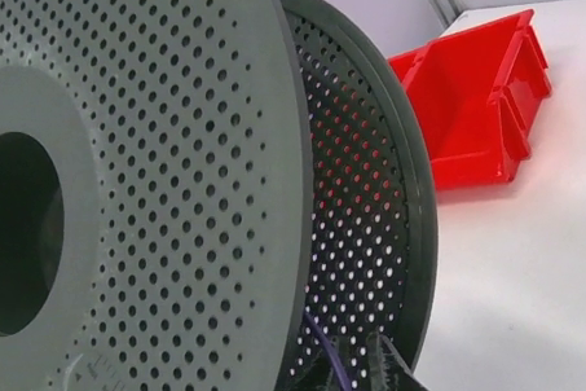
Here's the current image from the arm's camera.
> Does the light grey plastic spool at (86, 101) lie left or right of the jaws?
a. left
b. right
a
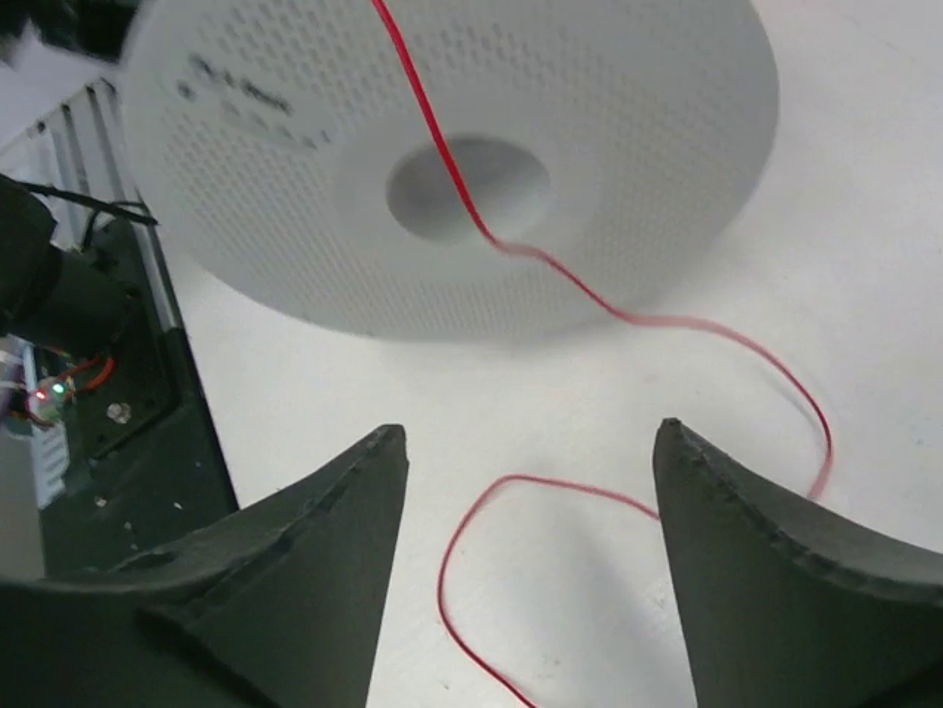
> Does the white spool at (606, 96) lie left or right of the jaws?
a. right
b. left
a
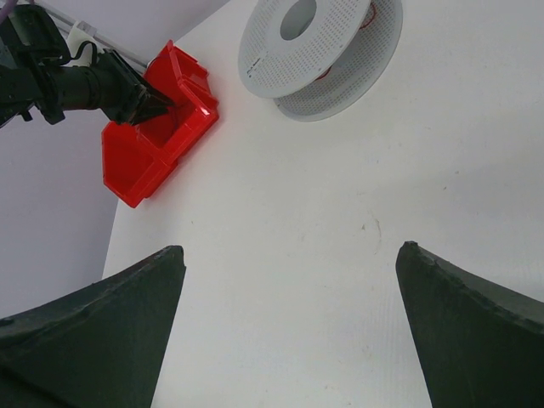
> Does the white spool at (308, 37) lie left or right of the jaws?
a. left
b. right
b
